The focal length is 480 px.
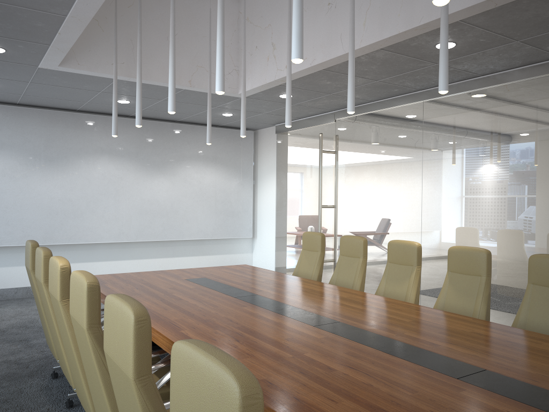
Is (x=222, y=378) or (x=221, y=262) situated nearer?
(x=222, y=378)

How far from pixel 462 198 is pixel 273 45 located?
3.37m

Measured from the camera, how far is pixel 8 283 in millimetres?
8557

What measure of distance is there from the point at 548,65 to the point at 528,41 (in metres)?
0.87

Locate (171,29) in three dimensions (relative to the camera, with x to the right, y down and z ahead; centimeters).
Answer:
(-96, -164, 442)

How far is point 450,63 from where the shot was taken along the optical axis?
5733mm

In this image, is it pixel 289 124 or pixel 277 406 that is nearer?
pixel 277 406

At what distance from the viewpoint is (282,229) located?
10244mm

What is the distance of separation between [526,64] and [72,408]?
6113 mm

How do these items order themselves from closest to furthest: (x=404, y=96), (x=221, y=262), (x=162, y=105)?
(x=404, y=96) < (x=162, y=105) < (x=221, y=262)

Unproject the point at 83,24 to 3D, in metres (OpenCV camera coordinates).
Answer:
(-1.83, -1.74, 4.56)

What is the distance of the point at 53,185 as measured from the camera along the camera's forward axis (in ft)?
28.7

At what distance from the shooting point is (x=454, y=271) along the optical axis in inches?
181

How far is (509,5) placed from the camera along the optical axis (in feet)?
13.2

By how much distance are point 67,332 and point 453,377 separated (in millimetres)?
2394

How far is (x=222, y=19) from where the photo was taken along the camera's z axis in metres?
3.59

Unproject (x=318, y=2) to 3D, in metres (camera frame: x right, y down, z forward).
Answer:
(0.53, -2.47, 5.78)

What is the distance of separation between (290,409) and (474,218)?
509cm

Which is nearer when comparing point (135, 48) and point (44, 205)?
point (135, 48)

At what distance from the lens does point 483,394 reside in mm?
2285

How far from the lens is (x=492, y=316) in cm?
618

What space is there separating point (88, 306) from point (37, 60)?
454 centimetres

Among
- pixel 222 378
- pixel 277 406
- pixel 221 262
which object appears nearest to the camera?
pixel 222 378
